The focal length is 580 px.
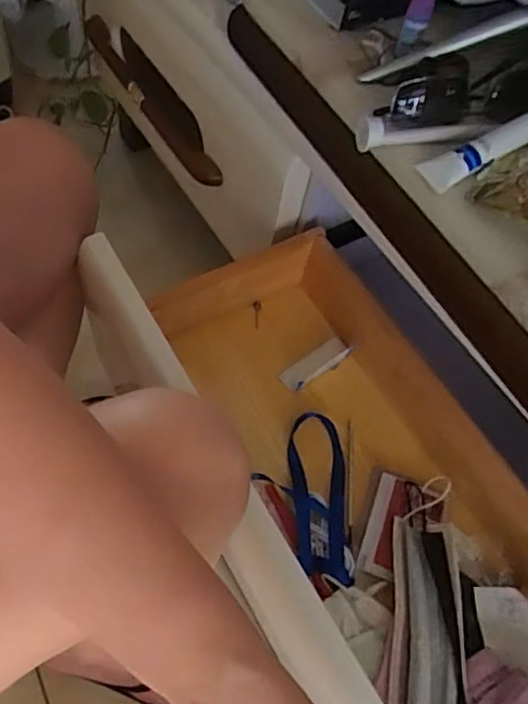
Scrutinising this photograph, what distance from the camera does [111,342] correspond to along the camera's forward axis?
1.608ft

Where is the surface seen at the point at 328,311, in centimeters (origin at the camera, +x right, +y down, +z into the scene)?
(7.0, -4.3, 70.1)

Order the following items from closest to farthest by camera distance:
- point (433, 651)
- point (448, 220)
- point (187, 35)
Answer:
1. point (448, 220)
2. point (433, 651)
3. point (187, 35)

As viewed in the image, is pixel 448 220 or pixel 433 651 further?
pixel 433 651

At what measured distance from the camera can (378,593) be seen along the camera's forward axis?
532mm

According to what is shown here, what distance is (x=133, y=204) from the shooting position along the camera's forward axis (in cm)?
113.9

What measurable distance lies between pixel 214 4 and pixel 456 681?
70.2cm

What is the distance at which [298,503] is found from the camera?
56.7cm

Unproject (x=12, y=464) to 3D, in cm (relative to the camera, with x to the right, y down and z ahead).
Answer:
(-10.3, 4.6, 22.0)

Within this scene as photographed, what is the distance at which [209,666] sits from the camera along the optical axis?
0.760 ft

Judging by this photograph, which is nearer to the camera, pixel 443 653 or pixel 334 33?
pixel 443 653

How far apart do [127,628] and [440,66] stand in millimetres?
463

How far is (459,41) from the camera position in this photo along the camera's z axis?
49.5 cm

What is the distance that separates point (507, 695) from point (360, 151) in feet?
1.457

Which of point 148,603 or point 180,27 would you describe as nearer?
point 148,603

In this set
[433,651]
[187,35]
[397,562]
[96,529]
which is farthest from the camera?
[187,35]

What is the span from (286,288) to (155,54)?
0.343 m

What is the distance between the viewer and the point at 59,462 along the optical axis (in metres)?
0.223

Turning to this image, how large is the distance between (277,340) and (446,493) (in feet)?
0.842

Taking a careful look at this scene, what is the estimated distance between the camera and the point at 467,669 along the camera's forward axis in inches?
19.10

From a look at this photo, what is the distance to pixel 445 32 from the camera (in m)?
0.510

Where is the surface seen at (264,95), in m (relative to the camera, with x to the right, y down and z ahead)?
(-0.005, -0.240, 0.576)

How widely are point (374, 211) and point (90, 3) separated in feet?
1.904
